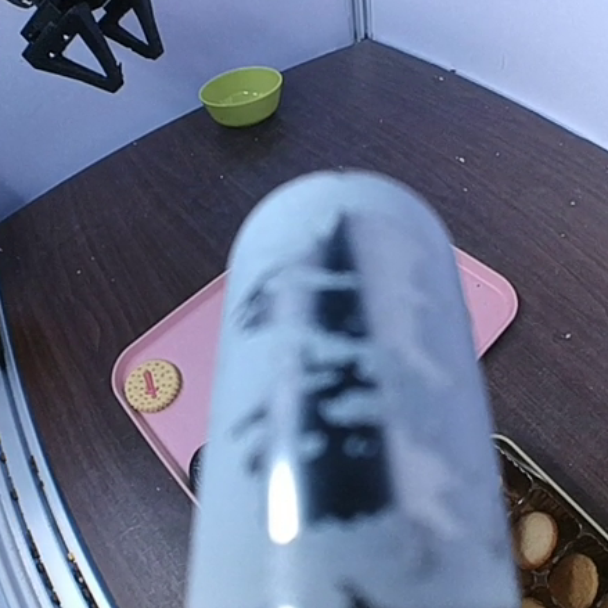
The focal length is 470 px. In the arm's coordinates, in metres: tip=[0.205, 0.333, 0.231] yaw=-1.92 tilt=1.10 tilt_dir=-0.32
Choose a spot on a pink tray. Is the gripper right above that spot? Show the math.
Pink tray: at (182, 338)
Spot straight below the gripper: (369, 597)
Gap right in the picture ≈ -0.155 m
Gap up in the picture ≈ 0.207 m
Picture right, in the arm's axes = (cos(yaw), sin(yaw)) = (cos(-1.92), sin(-1.92)) = (-0.342, -0.940)
Picture up, in the arm's axes = (-sin(yaw), cos(yaw)) = (0.940, -0.342)
Move = gap right × picture right + gap up × picture up = -0.155 × (-0.342, -0.940) + 0.207 × (0.940, -0.342) = (0.248, 0.075) m
New position = tip + move = (0.205, 0.333) + (0.248, 0.075) = (0.453, 0.408) m
Length of the move = √(0.248² + 0.075²) = 0.259 m
Lined up (within 0.02 m)? 0.259 ≥ 0.02, so no
